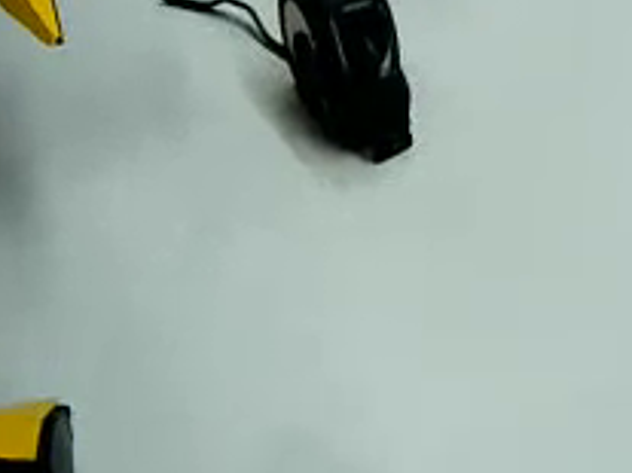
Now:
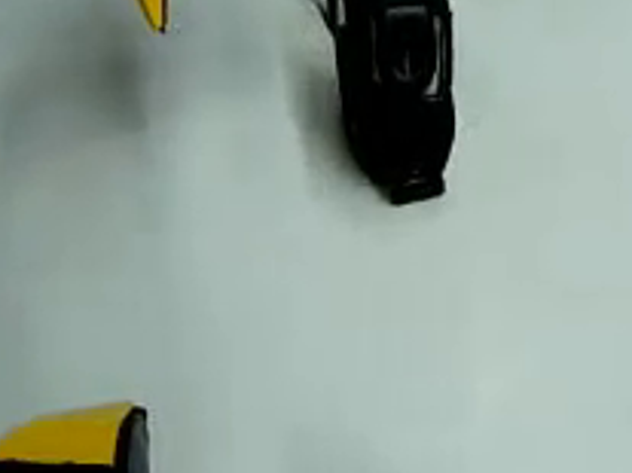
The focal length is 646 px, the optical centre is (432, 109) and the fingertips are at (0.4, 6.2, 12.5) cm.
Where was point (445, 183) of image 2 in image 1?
[412, 135]
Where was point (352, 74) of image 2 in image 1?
[311, 72]
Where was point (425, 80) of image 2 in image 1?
[381, 59]
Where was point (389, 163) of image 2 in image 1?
[365, 132]
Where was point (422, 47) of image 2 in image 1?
[378, 30]
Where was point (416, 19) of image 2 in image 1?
[367, 11]
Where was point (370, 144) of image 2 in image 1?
[343, 121]
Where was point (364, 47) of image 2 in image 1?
[327, 43]
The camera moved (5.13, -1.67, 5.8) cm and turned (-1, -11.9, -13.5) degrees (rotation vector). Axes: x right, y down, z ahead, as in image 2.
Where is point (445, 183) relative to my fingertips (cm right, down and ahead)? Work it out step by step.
In image 1: (412, 135)
Lens distortion: small
With the camera's turn undone = (412, 135) rotated by (1, 11.9, 13.5) degrees = (542, 135)
Shift in x = 542 - 445 = 97 px
Pixels from centre = 542 - 432 = 110 px
Depth = (focal length × move right - pixels from centre × move ahead) / shift = (646 × 5.13 - 110 × 5.8) / 97 = (3313.98 - 638) / 97 = 2675.98 / 97 = 27.6 cm
Right of the camera = (x - centre x) × depth / focal length = (445 - 432) × 27.6 / 646 = 0.6 cm
Down from the camera = (y - centre y) × depth / focal length = (183 - 109) × 27.6 / 646 = 3.2 cm
From the fingertips = (right, down, depth) - fingertips = (0.6, 3.2, 27.6) - (0.4, 6.2, 12.5) = (0.2, -3.0, 15.1) cm
Would the fingertips close on that exact spot? no
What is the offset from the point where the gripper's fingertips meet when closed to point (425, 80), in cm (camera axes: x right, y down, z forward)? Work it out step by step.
In image 1: (381, 59)
Lens distortion: small
With the camera's turn undone = (381, 59) rotated by (1, 11.9, 13.5) degrees = (529, 53)
Shift in x = 529 - 425 = 104 px
Pixels from centre = 529 - 432 = 97 px
Depth = (focal length × move right - pixels from centre × move ahead) / shift = (646 × 5.13 - 97 × 5.8) / 104 = (3313.98 - 562.6) / 104 = 2751.38 / 104 = 26.5 cm
Right of the camera = (x - centre x) × depth / focal length = (425 - 432) × 26.5 / 646 = -0.3 cm
Down from the camera = (y - centre y) × depth / focal length = (80 - 109) × 26.5 / 646 = -1.2 cm
From the fingertips = (right, down, depth) - fingertips = (-0.3, -1.2, 26.5) - (0.4, 6.2, 12.5) = (-0.7, -7.4, 14.0) cm
Would the fingertips close on that exact spot? no
